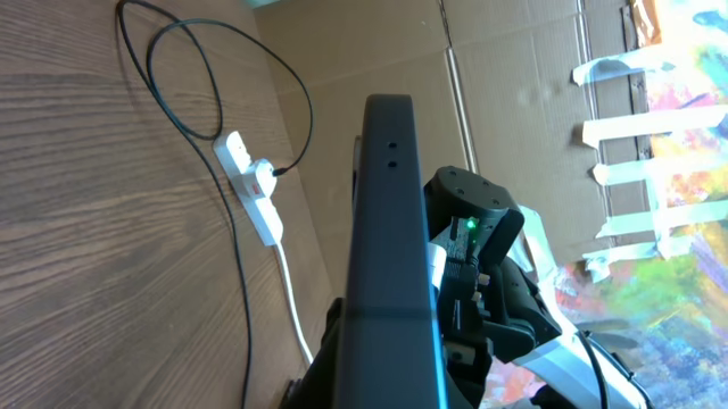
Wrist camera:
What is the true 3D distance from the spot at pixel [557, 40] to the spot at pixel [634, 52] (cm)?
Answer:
17.7cm
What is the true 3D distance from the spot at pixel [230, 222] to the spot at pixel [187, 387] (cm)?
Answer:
23.8cm
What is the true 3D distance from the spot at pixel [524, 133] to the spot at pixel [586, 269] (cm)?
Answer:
40.6cm
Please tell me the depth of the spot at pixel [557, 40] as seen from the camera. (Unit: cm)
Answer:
85.2cm
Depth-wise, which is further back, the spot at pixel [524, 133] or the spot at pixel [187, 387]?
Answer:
the spot at pixel [524, 133]
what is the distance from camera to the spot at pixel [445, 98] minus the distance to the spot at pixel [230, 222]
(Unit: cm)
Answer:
34.9cm
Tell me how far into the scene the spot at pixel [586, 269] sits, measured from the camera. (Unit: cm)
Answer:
97.6cm
